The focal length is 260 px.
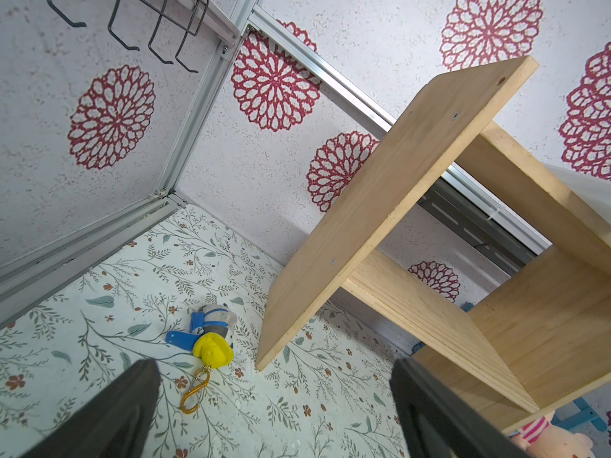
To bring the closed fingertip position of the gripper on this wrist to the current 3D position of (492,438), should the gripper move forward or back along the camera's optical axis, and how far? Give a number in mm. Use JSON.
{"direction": "back", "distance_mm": 32}

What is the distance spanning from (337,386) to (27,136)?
567mm

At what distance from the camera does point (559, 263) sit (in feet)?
1.662

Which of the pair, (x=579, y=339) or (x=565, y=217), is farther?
(x=579, y=339)

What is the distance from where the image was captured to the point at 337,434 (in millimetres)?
413

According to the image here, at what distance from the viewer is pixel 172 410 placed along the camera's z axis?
291mm

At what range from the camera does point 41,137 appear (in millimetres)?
269

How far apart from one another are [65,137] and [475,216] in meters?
0.737

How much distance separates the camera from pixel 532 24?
21.01 inches

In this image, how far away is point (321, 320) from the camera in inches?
23.84

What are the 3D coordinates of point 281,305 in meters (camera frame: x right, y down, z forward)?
(-0.047, 0.134, 0.480)

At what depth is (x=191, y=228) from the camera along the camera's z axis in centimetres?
55.6

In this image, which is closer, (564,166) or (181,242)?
(181,242)

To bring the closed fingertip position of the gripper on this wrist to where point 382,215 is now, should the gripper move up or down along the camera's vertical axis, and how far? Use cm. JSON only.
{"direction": "up", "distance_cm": 6.6}

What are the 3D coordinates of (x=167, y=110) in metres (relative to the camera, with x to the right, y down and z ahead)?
(-0.270, -0.216, 0.476)

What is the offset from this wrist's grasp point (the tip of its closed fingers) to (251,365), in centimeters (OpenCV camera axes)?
(-7.9, 15.4, 31.0)

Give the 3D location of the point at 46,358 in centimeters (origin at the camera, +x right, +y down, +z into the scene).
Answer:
(-27.5, 12.9, 24.8)

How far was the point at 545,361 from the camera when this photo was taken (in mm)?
460

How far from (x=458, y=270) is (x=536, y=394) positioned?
0.325 m

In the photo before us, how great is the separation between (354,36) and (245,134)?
0.315 m

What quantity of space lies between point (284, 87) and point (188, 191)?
0.369 m

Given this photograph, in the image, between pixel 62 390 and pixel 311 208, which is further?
pixel 311 208

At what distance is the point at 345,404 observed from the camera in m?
0.467

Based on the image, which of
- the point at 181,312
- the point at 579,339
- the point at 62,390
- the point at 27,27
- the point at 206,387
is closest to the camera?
the point at 27,27

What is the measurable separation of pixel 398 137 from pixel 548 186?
0.647 feet

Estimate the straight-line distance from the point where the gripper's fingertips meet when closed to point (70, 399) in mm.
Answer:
293

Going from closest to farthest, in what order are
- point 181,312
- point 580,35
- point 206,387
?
point 206,387 < point 181,312 < point 580,35
